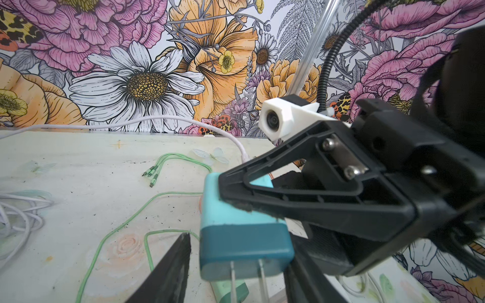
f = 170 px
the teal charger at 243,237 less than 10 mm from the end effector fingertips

no

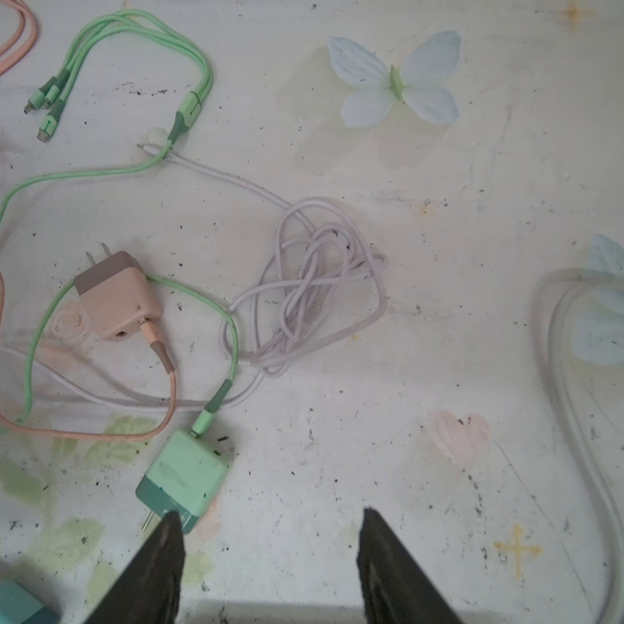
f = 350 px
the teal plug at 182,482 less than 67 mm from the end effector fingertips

no

